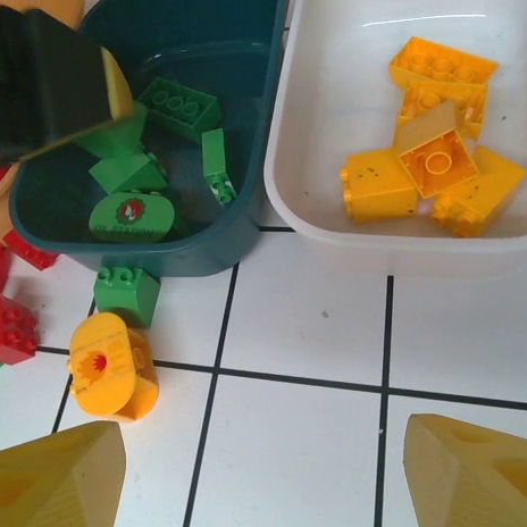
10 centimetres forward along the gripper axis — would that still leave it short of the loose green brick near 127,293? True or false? true
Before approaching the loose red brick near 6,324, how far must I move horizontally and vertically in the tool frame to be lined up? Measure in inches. left: 6.5 inches, down: 3.4 inches
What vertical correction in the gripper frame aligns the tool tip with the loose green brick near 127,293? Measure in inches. down: 2.4 inches
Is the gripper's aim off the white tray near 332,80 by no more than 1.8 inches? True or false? false
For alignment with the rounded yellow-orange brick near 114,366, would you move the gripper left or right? left
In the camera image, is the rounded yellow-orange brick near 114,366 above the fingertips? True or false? true
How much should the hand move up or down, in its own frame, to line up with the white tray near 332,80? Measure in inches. up: 2.2 inches
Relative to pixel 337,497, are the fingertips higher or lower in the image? higher
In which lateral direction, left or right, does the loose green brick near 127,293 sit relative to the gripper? left
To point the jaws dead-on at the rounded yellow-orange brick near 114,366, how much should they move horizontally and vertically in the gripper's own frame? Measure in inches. left: 3.2 inches, down: 3.5 inches
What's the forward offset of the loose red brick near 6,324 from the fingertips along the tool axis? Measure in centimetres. 18.0 centimetres
